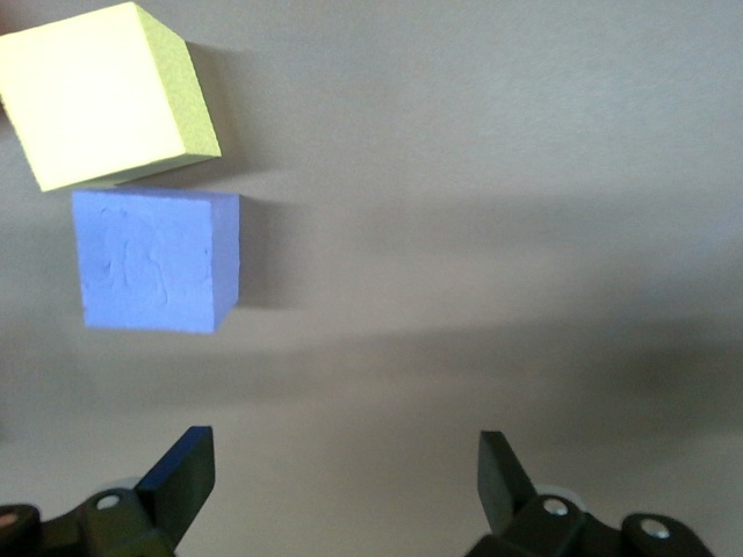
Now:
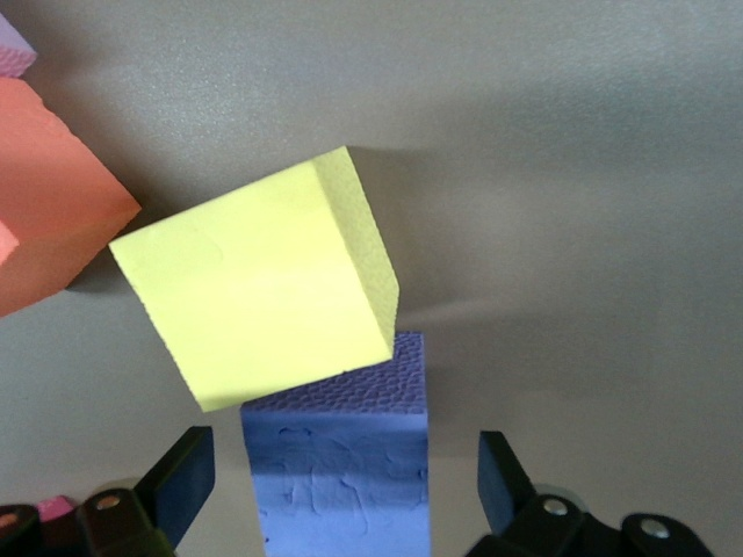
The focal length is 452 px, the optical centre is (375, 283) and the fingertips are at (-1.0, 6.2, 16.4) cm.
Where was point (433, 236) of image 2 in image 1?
[247, 113]
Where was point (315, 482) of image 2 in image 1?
[128, 256]
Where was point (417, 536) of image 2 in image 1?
[204, 307]
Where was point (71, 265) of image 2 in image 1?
out of view
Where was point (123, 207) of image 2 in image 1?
out of view
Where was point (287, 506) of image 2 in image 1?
[105, 278]
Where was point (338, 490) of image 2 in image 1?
[145, 264]
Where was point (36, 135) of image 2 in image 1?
out of view
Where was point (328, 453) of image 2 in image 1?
[138, 232]
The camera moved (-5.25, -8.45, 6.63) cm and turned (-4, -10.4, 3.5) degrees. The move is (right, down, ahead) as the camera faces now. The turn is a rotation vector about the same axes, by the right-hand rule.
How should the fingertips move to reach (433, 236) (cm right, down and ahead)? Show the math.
In image 1: (247, 113)
Lens distortion: small
Without the rotation = (247, 113) rotated by (4, 10.4, -3.5) degrees = (319, 89)
Parallax in y = 89 - 236 = -147 px
Pixels from centre = 89 - 283 = -194 px
Depth = (focal length · move down - pixels from centre · move ahead) / parallax = (452 · (-8.45) - (-194) · 6.63) / (-147) = (-3819.4 - (-1286.22)) / (-147) = -2533.18 / (-147) = 17.2 cm
Right of the camera = (x - centre x) · depth / focal length = (433 - 375) · 17.2 / 452 = 2.2 cm
Down from the camera = (y - centre y) · depth / focal length = (236 - 283) · 17.2 / 452 = -1.8 cm
From the fingertips = (right, down, depth) - fingertips = (2.2, -1.8, 17.2) - (-1.0, 6.2, 16.4) = (3.2, -8.0, 0.8) cm
Would closing now pinch that exact spot? no
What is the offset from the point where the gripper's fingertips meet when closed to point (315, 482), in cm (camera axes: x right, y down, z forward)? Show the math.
In image 1: (128, 256)
Lens distortion: small
Without the rotation = (128, 256) rotated by (4, 10.4, -3.5) degrees = (223, 239)
Parallax in y = 239 - 482 = -243 px
Pixels from centre = 239 - 283 = -44 px
Depth = (focal length · move down - pixels from centre · move ahead) / parallax = (452 · (-8.45) - (-44) · 6.63) / (-243) = (-3819.4 - (-291.72)) / (-243) = -3527.68 / (-243) = 14.5 cm
Right of the camera = (x - centre x) · depth / focal length = (315 - 375) · 14.5 / 452 = -1.9 cm
Down from the camera = (y - centre y) · depth / focal length = (482 - 283) · 14.5 / 452 = 6.4 cm
From the fingertips = (right, down, depth) - fingertips = (-1.9, 6.4, 14.5) - (-1.0, 6.2, 16.4) = (-0.9, 0.2, -1.9) cm
Would closing now pinch that exact spot? yes
